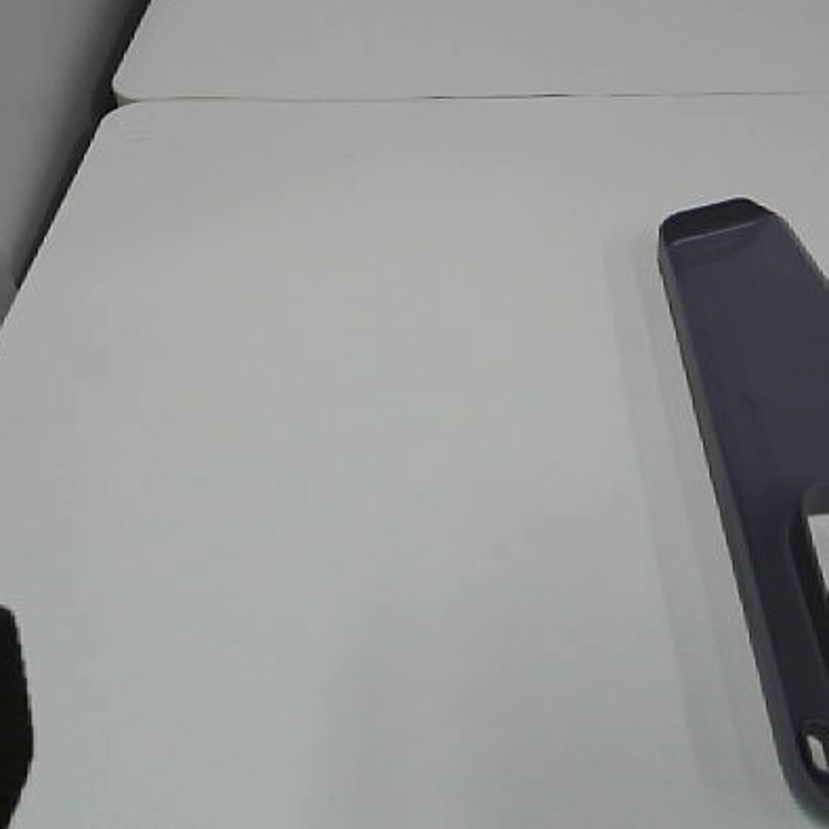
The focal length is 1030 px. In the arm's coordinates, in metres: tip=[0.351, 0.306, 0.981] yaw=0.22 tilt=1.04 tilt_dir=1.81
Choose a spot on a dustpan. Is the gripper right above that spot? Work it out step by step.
Dustpan: at (811, 431)
Going straight down, the gripper lands: below the picture
Offset right in the picture ≈ 0.162 m
Offset up in the picture ≈ 0.224 m
Picture right, in the arm's axes = (cos(yaw), sin(yaw)) = (cos(0.22), sin(0.22)) = (0.976, 0.218)
Picture up, in the arm's axes = (-sin(yaw), cos(yaw)) = (-0.218, 0.976)
Move = offset right × picture right + offset up × picture up = 0.162 × (0.976, 0.218) + 0.224 × (-0.218, 0.976) = (0.109, 0.254) m
Target = tip + move = (0.351, 0.306) + (0.109, 0.254) = (0.460, 0.560) m
Distance to move = √(0.109² + 0.254²) = 0.276 m
Lined up (within 0.02 m)? 0.276 ≥ 0.02, so no
